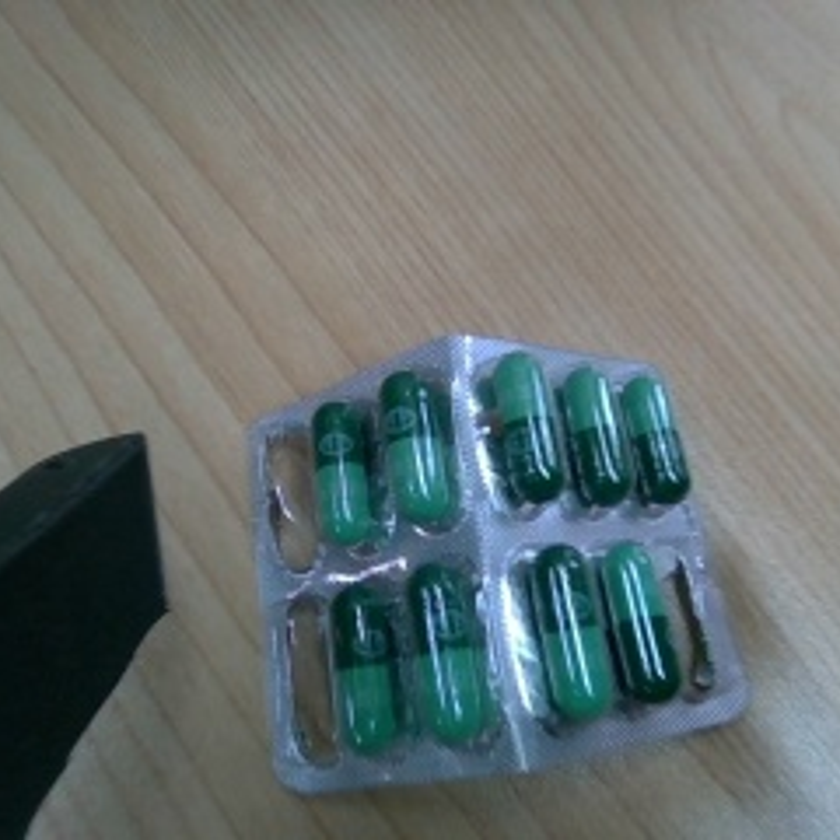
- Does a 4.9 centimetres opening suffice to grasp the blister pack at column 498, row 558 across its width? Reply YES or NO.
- NO
